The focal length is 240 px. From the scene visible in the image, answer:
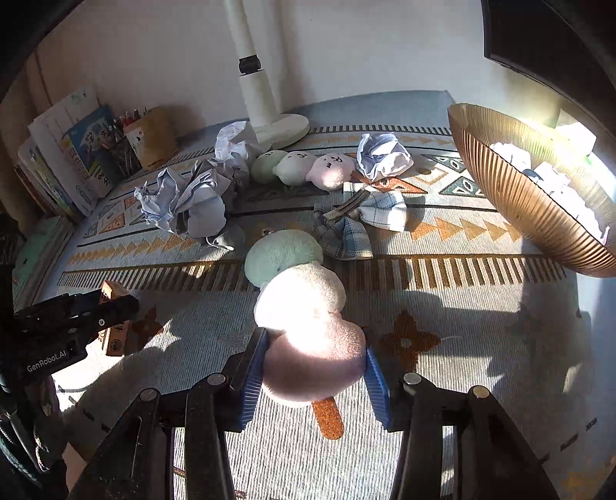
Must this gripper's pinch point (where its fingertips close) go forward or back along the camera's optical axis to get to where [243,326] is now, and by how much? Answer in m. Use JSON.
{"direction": "forward", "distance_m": 0.027}

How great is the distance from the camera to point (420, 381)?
69 millimetres

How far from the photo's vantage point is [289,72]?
12.40 inches

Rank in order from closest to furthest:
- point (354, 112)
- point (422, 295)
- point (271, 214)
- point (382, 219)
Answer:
point (422, 295), point (382, 219), point (271, 214), point (354, 112)

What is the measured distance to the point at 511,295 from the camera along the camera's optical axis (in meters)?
0.133

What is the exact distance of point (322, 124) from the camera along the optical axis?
34.4 centimetres

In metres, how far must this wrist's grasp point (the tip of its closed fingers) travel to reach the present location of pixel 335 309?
0.029

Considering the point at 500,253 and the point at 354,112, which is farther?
the point at 354,112

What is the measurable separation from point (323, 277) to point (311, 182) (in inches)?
6.33

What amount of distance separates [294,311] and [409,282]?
92 millimetres

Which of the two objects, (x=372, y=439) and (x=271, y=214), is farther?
(x=271, y=214)

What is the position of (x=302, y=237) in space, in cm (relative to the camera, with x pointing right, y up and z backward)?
(-0.5, 2.1, -13.9)

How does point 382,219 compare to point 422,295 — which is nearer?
point 422,295

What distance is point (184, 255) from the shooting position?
208mm

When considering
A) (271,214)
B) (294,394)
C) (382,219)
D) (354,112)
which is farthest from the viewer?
(354,112)

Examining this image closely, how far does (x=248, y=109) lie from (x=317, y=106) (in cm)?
13.0

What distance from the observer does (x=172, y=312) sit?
0.171 metres

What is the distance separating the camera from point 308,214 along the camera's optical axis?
21.1 cm

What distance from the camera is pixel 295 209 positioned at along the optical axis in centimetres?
21.8

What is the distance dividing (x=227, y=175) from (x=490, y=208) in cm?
26.9

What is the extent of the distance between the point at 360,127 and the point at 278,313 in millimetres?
344

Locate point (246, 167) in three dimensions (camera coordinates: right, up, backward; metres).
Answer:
(-0.068, 0.112, -0.228)

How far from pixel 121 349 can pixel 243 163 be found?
0.219 m

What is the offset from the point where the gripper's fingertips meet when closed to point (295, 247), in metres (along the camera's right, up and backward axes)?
(-0.009, 0.050, -0.003)

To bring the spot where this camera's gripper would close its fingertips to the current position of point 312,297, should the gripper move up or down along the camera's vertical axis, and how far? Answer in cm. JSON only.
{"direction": "up", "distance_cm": 2.5}

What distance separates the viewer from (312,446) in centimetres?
10.6

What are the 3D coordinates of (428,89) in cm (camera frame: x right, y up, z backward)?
(21.9, 34.2, -30.1)
